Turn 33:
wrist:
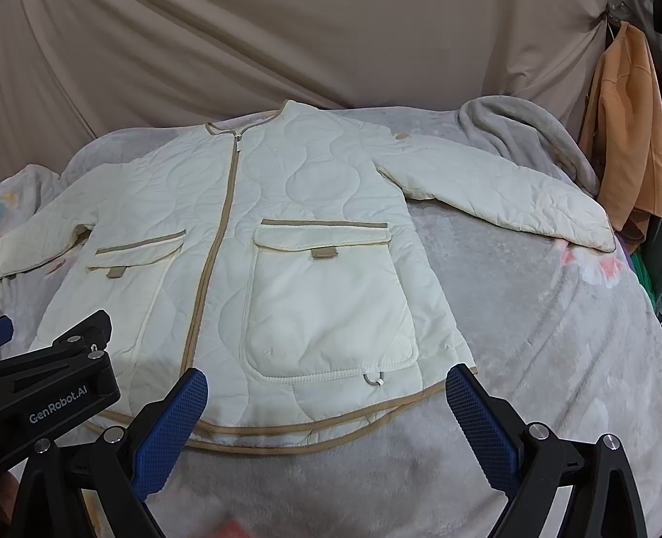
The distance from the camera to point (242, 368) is 0.237 m.
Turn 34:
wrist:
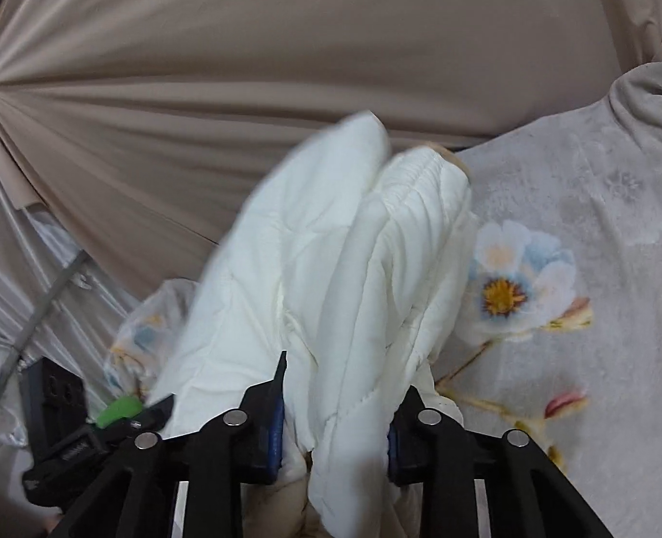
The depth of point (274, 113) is 0.428 m.
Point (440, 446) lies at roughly 0.063 m from the camera.
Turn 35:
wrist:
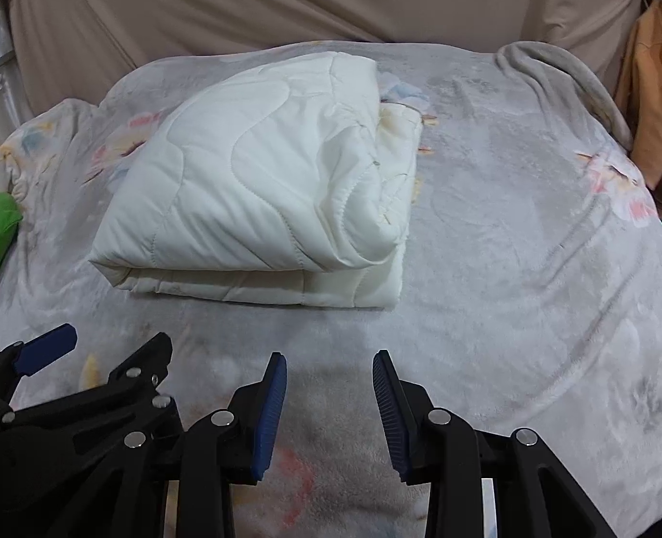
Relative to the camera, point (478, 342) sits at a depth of 0.202 m.
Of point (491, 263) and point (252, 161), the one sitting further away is point (491, 263).
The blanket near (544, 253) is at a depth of 0.244 m.
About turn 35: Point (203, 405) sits 0.186 m from the camera.
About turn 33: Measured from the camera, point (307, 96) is 0.586 m away.
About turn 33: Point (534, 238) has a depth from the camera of 0.382 m.
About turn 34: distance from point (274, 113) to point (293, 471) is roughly 0.476 m
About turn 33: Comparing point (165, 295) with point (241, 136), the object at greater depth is point (241, 136).
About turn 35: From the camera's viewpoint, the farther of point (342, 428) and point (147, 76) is point (147, 76).
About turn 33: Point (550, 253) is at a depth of 0.358 m.
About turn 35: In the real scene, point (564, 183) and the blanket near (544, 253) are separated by 0.163 m, point to point.
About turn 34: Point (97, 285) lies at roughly 0.683 m from the camera.
